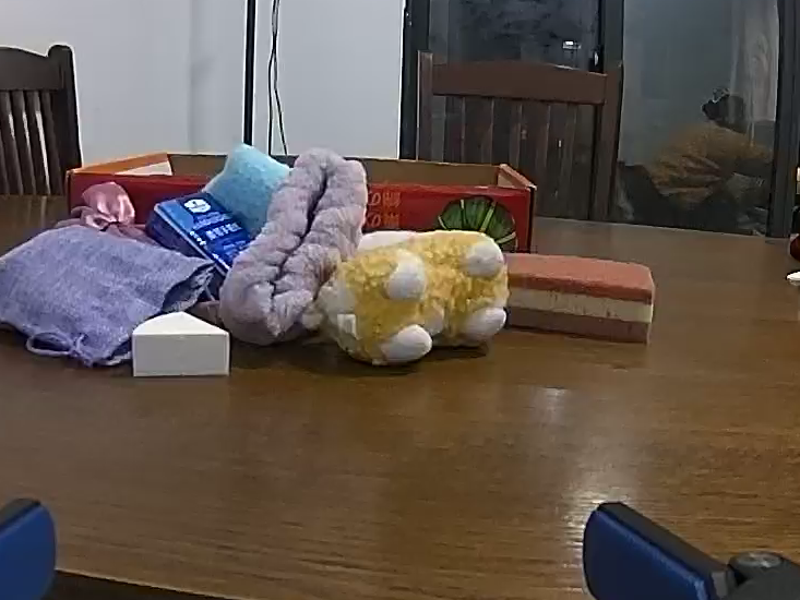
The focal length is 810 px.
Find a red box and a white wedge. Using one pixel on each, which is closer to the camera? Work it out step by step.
Red box: pixel (430, 202), depth ≈ 52.6 cm
White wedge: pixel (181, 349), depth ≈ 36.0 cm
Depths: 36.0 < 52.6
Closer to the camera: white wedge
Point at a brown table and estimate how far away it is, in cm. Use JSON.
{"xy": [539, 458], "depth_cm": 28.7}
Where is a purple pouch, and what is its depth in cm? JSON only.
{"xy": [86, 289], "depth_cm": 40.2}
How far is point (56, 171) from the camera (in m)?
1.395
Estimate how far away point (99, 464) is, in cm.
27.4
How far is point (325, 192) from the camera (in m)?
0.400
